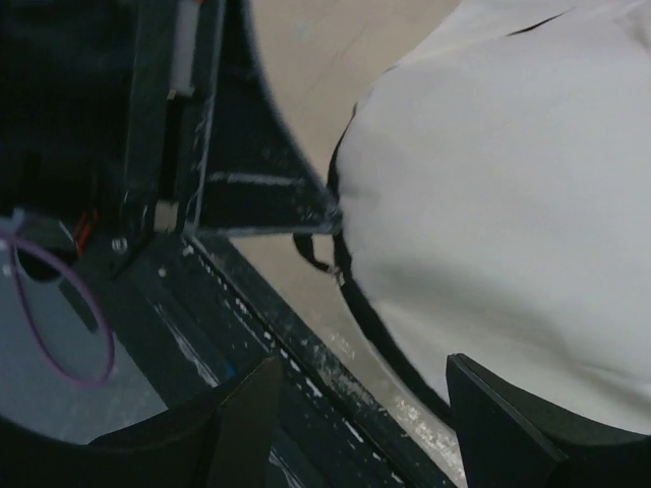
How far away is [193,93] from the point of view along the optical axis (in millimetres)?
152

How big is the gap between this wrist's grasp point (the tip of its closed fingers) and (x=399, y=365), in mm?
104

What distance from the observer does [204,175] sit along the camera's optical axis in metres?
0.17

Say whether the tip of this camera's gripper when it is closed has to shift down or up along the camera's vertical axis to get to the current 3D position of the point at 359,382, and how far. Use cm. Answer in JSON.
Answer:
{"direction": "down", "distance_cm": 6.9}

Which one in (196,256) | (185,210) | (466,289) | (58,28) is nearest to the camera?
(58,28)

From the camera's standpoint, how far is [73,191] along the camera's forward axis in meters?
0.43

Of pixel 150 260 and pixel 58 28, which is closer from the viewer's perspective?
pixel 58 28

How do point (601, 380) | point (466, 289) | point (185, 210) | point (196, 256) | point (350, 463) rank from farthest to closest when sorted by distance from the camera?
point (196, 256), point (350, 463), point (466, 289), point (601, 380), point (185, 210)

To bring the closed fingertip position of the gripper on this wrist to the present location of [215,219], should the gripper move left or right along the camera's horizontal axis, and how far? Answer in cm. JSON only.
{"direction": "left", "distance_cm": 5.7}

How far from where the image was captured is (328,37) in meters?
0.39

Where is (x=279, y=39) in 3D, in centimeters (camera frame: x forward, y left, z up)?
(41.1, 4.1, 18.7)

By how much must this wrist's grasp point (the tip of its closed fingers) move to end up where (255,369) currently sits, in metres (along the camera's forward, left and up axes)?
(-0.025, 0.031, 0.004)

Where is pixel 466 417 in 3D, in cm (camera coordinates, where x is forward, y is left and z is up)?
(10.9, -3.6, -4.4)

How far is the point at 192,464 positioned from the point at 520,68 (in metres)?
0.25

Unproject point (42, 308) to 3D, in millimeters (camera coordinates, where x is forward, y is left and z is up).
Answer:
(464, 279, -64)

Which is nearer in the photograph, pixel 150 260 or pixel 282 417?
pixel 282 417

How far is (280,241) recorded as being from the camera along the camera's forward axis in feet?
1.25

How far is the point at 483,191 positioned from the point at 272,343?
0.716 feet

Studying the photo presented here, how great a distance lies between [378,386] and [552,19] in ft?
0.90

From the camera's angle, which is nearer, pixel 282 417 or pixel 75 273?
pixel 282 417

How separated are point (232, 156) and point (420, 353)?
140mm

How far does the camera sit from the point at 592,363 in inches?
7.63

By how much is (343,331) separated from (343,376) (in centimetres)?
3.4

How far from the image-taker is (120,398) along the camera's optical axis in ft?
1.35

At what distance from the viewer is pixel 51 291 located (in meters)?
0.46

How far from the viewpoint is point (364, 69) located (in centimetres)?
37.2

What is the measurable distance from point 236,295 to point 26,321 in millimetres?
232
